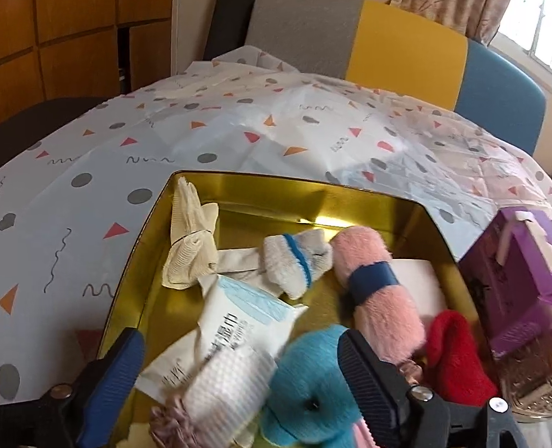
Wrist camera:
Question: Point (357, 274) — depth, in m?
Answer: That's 0.242 meters.

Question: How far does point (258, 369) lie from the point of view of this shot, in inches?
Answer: It's 6.2 inches away.

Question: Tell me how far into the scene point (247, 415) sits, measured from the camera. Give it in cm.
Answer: Looks like 14.1 centimeters.

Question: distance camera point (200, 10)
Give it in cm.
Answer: Close to 112.2 centimeters.

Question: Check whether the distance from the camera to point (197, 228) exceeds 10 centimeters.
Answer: yes

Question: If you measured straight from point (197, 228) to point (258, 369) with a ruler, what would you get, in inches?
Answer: My estimate is 5.2 inches.

